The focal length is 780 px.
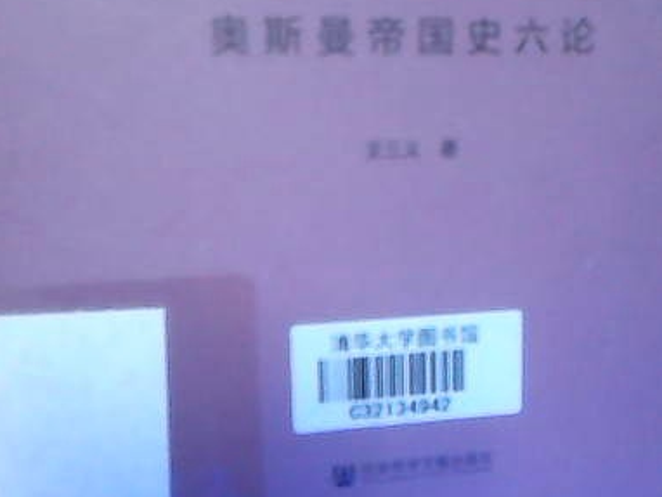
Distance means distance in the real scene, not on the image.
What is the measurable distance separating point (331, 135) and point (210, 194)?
21 mm

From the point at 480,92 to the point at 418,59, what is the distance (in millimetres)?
12

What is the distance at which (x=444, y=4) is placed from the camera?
126 millimetres

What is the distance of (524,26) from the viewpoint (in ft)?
0.43

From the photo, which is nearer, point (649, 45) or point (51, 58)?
point (51, 58)

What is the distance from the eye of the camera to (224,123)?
0.12m

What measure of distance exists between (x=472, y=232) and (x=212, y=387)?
5.1 centimetres

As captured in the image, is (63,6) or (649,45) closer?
(63,6)

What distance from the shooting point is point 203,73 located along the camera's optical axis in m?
0.12

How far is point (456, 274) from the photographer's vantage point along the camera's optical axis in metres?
0.13

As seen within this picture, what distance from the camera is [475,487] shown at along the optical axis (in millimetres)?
141

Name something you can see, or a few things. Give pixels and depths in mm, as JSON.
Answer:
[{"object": "purple book", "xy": [349, 182], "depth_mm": 127}]

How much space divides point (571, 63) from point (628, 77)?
0.01 m

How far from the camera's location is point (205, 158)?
0.400 feet

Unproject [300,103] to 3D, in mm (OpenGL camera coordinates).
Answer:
(-5, 23, -123)

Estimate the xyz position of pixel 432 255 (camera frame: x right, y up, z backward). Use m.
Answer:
(0.017, -0.001, -0.133)

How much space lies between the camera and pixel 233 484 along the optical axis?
13.1 centimetres
